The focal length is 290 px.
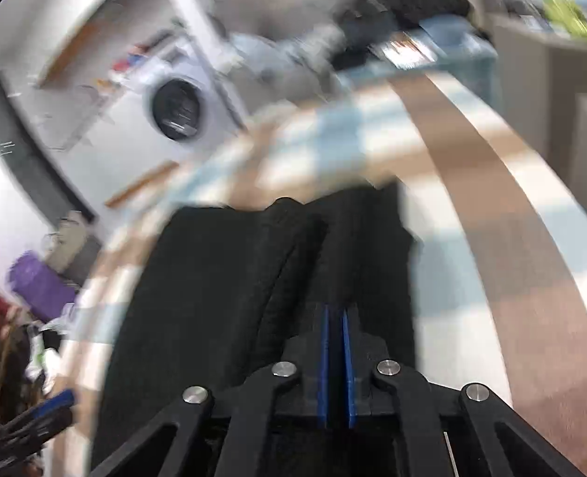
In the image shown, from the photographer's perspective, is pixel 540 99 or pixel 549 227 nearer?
pixel 549 227

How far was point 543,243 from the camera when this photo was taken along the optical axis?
15.1 cm

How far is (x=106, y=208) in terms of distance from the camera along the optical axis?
3.274 metres

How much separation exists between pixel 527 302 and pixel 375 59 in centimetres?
130.1

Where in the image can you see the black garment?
[208,294]

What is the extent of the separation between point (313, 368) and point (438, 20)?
155.3 cm

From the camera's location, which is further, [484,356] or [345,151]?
[345,151]

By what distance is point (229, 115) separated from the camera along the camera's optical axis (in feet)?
7.402

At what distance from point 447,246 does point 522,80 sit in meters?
0.795

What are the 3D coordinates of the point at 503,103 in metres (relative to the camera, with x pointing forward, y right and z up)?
(0.753, 0.746, 0.508)

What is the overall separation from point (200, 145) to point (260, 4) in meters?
1.493

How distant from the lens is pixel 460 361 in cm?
13.7

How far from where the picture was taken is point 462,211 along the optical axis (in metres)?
0.209

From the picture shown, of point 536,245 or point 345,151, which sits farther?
point 345,151

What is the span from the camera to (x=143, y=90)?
209.7cm

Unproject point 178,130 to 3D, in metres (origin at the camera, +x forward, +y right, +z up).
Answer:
(2.296, -1.050, 0.947)

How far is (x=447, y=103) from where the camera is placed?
1.108ft

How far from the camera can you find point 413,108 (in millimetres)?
365
